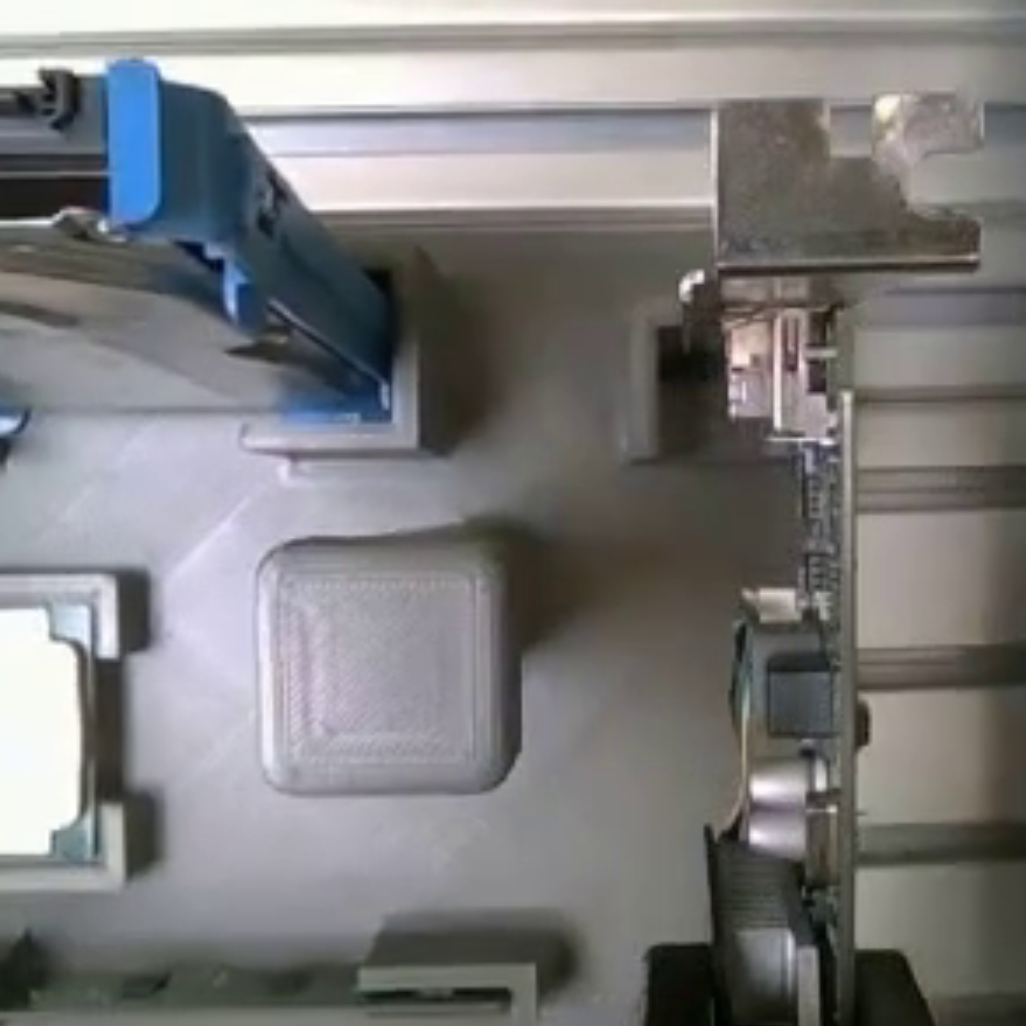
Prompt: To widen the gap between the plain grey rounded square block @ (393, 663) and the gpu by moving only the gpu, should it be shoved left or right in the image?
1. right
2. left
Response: 1. right

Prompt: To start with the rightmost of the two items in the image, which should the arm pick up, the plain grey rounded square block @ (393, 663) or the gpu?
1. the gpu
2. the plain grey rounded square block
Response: 1. the gpu

